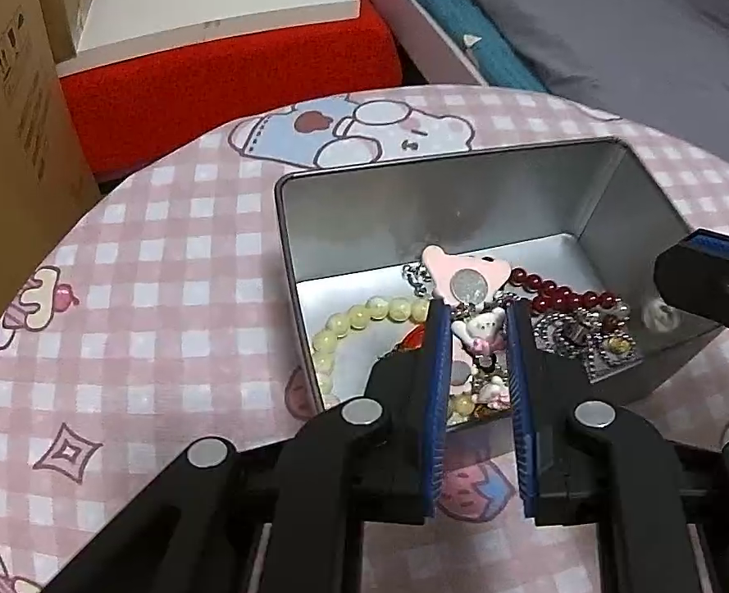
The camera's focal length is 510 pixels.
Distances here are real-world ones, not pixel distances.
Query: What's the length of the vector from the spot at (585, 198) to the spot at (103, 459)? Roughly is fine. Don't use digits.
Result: nine inches
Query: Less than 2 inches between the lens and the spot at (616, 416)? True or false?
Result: false
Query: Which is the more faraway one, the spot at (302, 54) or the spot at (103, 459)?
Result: the spot at (302, 54)
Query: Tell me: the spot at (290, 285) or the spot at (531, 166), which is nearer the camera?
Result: the spot at (290, 285)
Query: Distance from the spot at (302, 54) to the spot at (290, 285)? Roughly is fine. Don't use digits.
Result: thirty-eight inches
